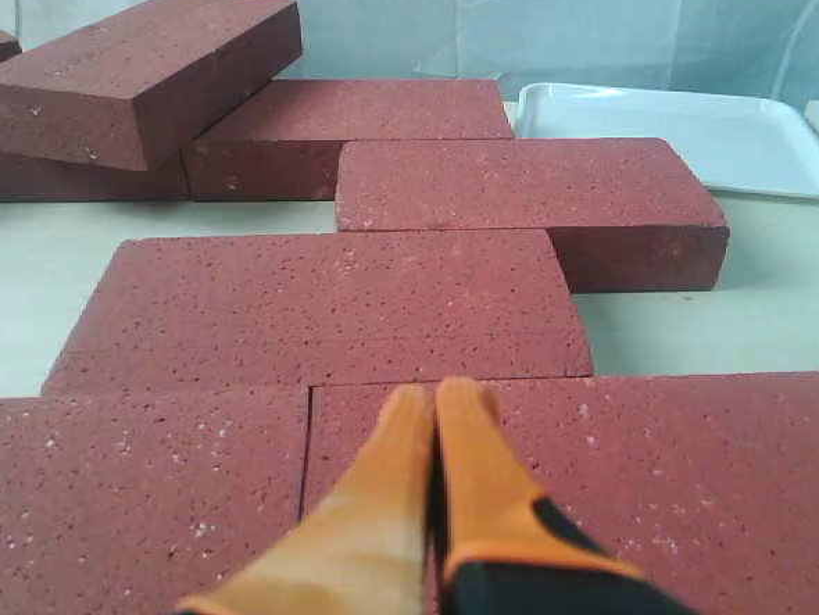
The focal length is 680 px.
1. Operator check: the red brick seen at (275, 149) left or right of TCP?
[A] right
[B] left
B
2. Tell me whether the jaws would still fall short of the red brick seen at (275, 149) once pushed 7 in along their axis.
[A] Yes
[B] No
A
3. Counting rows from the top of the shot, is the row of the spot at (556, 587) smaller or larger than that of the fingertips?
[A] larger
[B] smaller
A
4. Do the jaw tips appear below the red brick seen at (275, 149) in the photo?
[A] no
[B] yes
B
